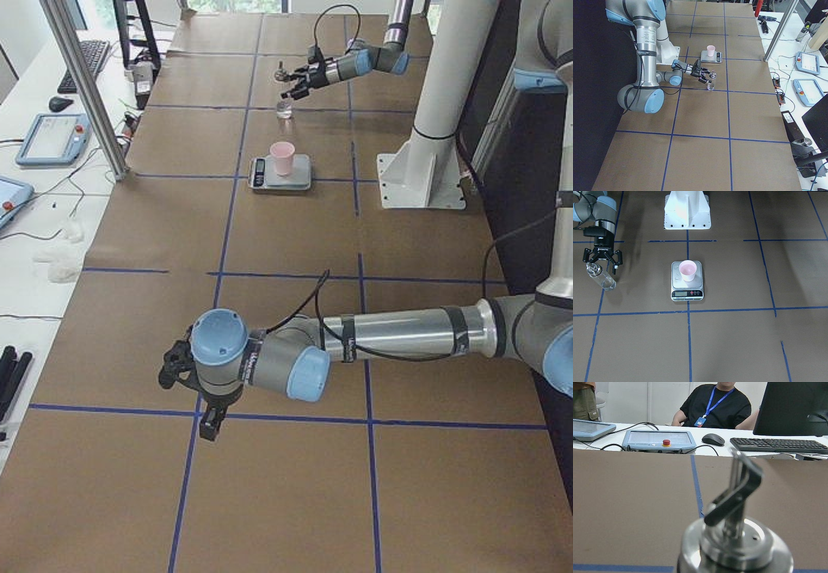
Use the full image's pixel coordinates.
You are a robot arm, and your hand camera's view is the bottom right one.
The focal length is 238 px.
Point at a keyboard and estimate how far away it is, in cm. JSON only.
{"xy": [779, 445], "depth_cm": 107.6}
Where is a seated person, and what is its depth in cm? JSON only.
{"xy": [720, 402], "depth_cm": 173.9}
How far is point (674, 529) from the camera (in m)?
0.372
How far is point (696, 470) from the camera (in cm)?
57.9
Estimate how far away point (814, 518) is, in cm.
42.7
